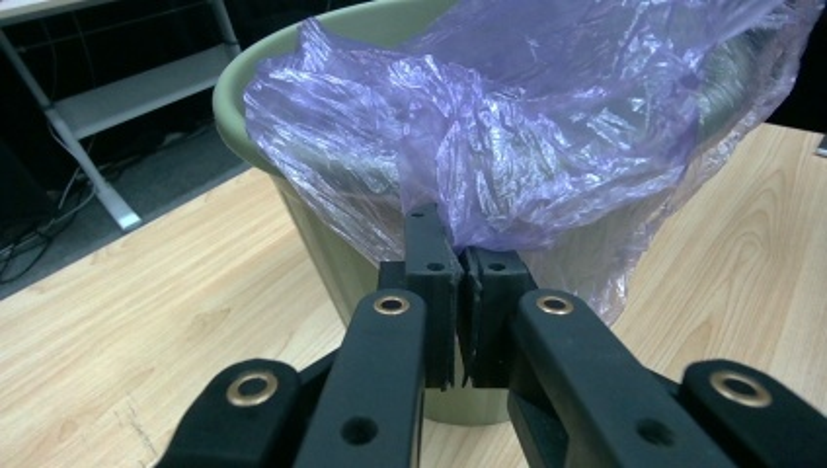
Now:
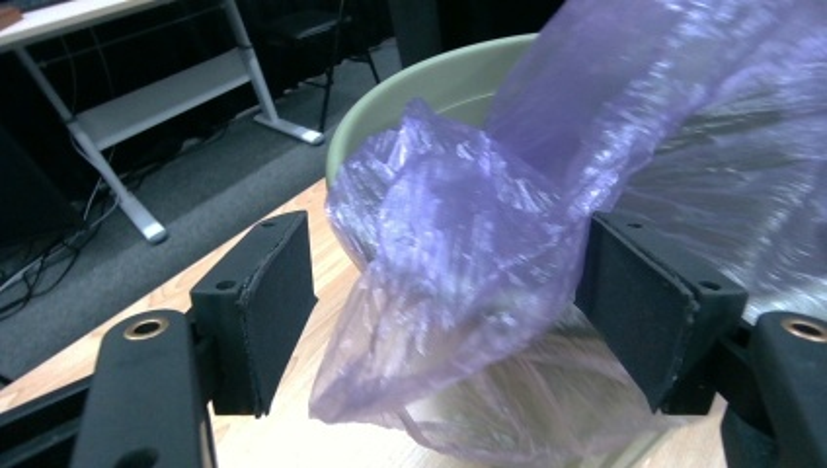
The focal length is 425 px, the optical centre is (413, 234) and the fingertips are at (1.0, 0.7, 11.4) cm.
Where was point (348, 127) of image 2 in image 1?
[240, 63]
